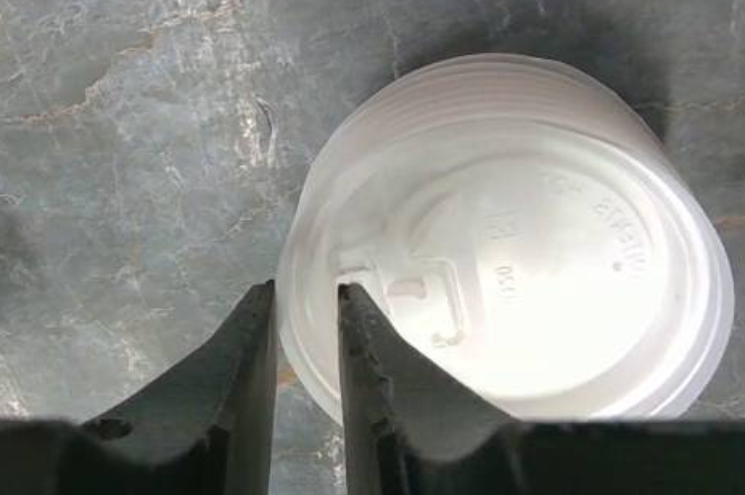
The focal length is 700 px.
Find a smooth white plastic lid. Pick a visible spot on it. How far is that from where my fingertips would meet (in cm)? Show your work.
Where the fingertips would meet: pixel (306, 297), depth ≈ 15.0 cm
Smooth white plastic lid: pixel (518, 229), depth ≈ 14.3 cm
Ahead = object depth − fingertip depth = 14.3 − 15.0 = -0.7 cm
Right of the fingertips ≈ 4.4 cm
Down from the fingertips ≈ -1.5 cm
Total distance = √(ahead² + right² + down²) = √((-0.7)² + 4.4² + (-1.5)²) = 4.7 cm
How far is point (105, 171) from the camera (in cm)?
21.8
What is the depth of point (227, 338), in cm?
10.9
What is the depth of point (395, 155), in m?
0.139
